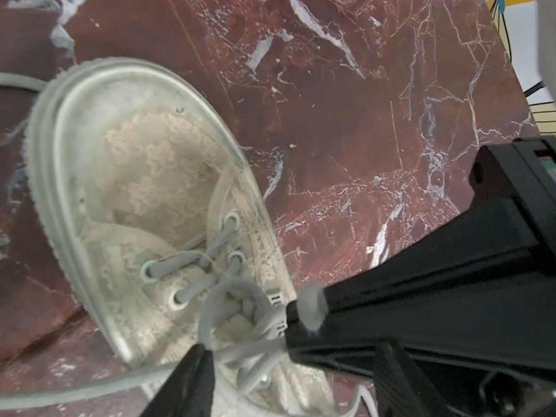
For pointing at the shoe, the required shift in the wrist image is up.
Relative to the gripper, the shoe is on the left.
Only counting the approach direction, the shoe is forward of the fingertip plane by 59 millimeters.
